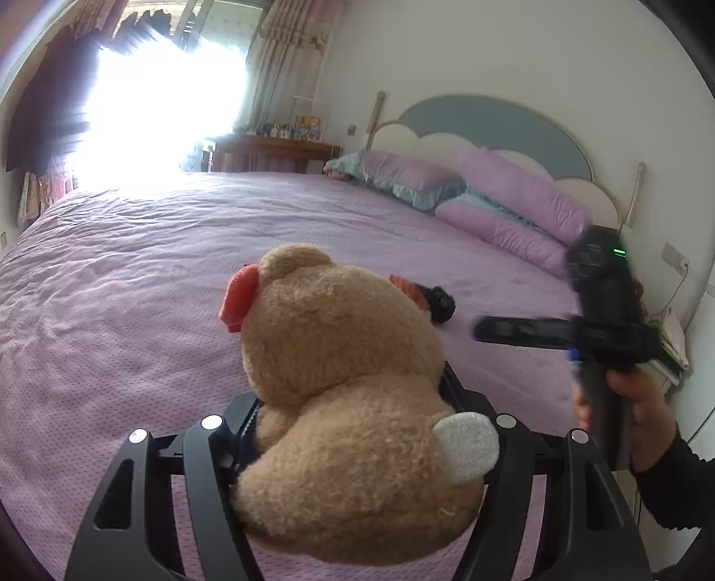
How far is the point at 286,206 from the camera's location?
2.291ft

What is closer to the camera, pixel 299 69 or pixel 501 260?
pixel 501 260

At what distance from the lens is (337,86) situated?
1.911m

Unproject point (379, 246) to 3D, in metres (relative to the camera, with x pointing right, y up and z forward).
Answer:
(0.043, 0.111, 0.575)

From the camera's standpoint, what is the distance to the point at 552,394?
0.262 m

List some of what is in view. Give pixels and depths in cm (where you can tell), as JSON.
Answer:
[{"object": "bed", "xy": [134, 291], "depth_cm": 23.8}, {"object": "black cloth", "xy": [440, 304], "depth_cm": 33.7}, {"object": "tan bear", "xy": [349, 402]}]

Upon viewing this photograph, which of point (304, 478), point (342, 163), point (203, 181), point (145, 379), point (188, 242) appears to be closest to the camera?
point (304, 478)

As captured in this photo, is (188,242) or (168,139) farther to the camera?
(168,139)

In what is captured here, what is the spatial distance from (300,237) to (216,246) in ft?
0.556

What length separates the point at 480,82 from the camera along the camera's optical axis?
1144 millimetres

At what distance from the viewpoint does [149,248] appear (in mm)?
334

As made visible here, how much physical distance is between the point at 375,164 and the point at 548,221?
927 millimetres

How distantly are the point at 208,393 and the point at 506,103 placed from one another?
5.773 feet

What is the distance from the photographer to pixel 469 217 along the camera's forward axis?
1016 millimetres

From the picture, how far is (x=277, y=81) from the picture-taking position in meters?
1.751

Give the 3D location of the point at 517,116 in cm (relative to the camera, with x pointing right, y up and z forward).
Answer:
(86.9, 100.4, 107.7)

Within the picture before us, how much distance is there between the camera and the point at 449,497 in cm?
4.9

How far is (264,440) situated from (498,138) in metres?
1.669
